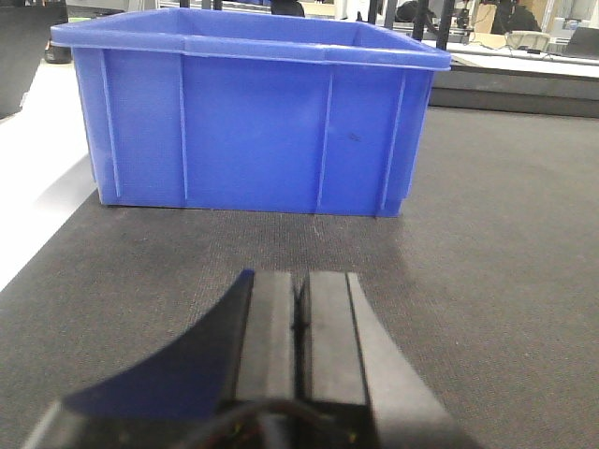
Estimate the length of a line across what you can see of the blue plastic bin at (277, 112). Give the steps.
Physical size ≈ 32.3 cm
Edges: (81, 104), (424, 118)
Size in pixels = √((424 − 81)² + (118 − 104)²) = 343 px
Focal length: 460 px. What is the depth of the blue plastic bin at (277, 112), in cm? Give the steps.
Distance from the camera = focal length × physical size / size in pixels = 460 × 32.3 / 343 = 43.3 cm
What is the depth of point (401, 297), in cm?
36.5
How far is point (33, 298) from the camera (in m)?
0.326
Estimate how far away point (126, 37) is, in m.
0.382
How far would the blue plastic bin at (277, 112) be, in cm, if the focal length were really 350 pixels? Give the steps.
Distance from the camera = focal length × physical size / size in pixels = 350 × 32.3 / 343 = 33.0 cm
